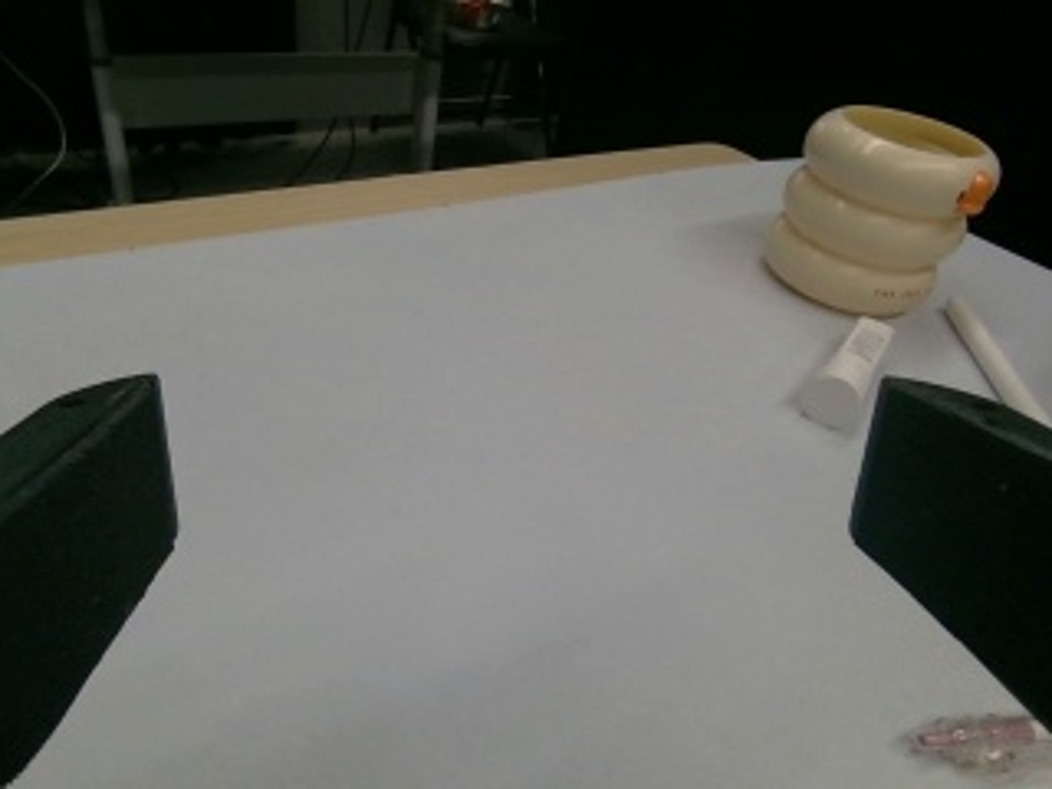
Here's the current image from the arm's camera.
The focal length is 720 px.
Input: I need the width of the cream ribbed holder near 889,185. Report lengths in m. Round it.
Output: 0.10
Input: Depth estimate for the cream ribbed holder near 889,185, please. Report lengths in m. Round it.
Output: 0.38
